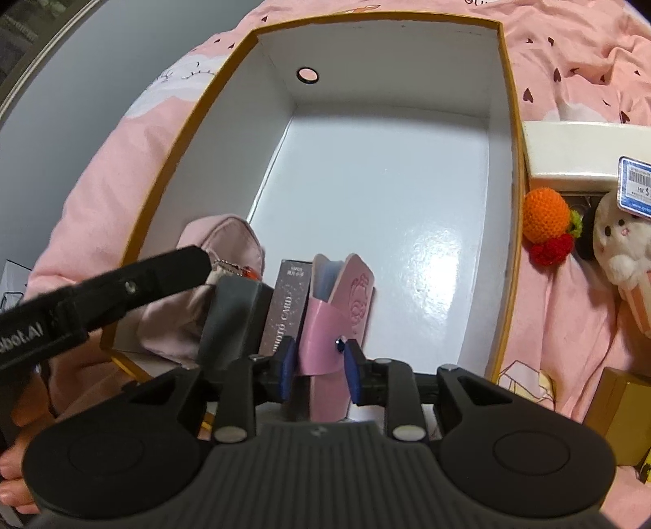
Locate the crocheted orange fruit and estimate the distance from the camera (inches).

column 545, row 216, 6 inches

